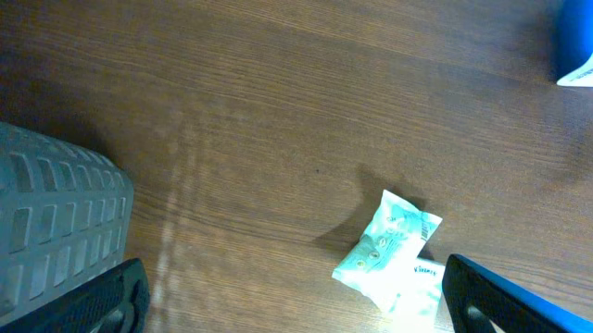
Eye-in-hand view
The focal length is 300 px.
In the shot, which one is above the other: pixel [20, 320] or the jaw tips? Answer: The jaw tips
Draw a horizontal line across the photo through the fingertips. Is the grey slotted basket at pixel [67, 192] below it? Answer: No
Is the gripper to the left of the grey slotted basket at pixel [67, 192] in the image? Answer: No
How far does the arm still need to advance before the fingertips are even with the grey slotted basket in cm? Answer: 12.1
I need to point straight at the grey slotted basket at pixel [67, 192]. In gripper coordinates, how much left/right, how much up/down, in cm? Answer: left 17.3, down 4.4
